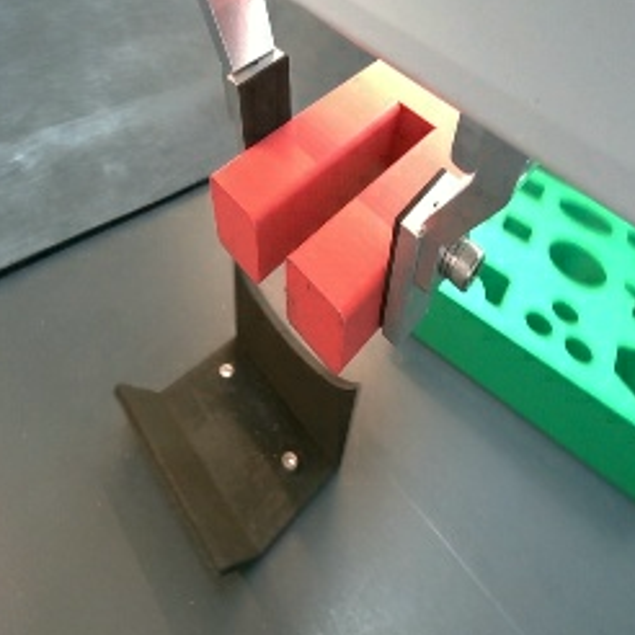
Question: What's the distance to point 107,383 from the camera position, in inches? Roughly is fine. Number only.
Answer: 12

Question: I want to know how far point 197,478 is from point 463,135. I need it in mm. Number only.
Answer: 223

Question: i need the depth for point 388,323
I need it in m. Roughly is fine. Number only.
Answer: 0.13

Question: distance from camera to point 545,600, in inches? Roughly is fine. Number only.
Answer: 10

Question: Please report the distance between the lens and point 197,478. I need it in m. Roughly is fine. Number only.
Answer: 0.26

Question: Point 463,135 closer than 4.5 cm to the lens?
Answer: no

